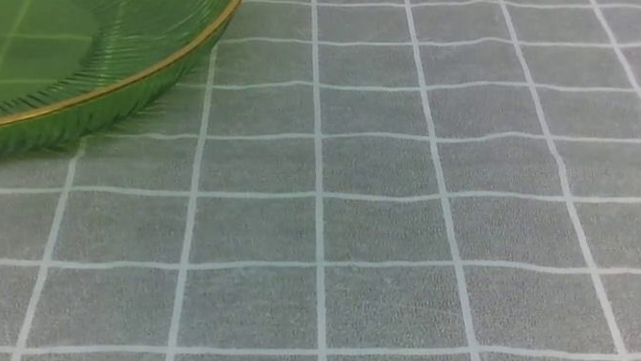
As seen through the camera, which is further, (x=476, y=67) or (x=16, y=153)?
(x=476, y=67)

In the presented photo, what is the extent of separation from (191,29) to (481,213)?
0.16 m

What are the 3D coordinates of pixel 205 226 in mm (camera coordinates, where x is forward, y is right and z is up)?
(314, -42, -17)

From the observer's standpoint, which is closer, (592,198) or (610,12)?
(592,198)

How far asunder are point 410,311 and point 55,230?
5.11 inches

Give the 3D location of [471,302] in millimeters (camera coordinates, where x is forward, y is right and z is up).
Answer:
(288, 50, -40)

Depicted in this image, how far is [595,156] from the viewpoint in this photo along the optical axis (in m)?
0.35

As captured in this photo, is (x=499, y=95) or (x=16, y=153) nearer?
(x=16, y=153)

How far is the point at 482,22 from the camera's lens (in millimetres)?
436

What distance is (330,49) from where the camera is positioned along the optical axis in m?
0.41

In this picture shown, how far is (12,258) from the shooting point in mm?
298

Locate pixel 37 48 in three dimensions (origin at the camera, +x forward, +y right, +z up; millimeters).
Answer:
(407, -131, 61)

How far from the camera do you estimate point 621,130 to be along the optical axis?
0.37 m

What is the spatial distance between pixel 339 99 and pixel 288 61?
3.8cm

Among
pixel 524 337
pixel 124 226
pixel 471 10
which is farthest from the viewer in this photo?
pixel 471 10

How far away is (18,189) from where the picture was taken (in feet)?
1.07

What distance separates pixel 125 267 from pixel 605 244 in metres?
0.17

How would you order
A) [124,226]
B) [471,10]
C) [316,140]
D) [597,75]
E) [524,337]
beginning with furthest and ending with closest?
[471,10], [597,75], [316,140], [124,226], [524,337]

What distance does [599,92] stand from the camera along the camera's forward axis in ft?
1.27

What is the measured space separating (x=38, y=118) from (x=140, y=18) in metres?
0.13

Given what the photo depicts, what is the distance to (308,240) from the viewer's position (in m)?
0.31

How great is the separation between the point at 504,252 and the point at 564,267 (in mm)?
21

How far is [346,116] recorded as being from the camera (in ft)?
1.22
